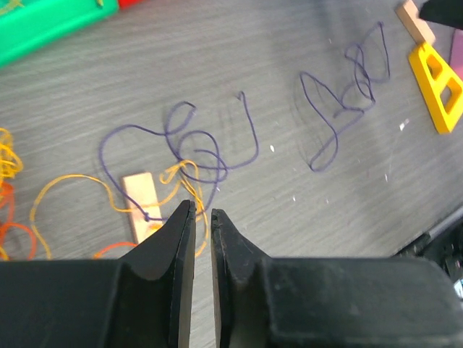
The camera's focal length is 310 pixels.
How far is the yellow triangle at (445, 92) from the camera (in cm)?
47.1
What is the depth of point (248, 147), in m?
0.334
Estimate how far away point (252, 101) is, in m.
0.341
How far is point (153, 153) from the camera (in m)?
0.291
